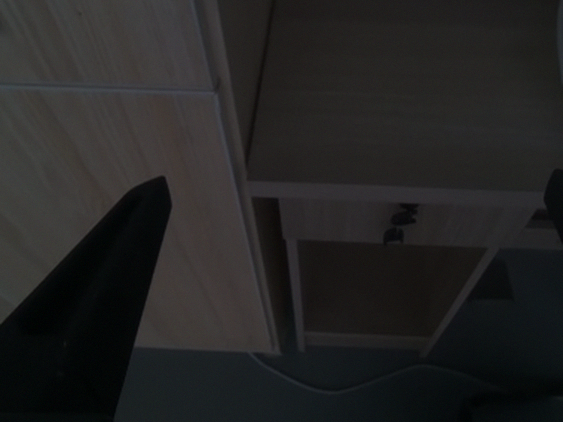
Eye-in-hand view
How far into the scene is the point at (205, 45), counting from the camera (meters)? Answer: 0.379 m
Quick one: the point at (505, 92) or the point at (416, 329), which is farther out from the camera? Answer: the point at (416, 329)
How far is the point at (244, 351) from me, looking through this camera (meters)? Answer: 1.117 m
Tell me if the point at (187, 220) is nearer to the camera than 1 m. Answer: yep
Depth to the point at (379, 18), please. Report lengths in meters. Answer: 0.633 m
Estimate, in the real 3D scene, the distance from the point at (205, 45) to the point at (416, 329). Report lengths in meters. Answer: 0.800 m
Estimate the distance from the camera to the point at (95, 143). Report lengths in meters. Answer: 0.485 m
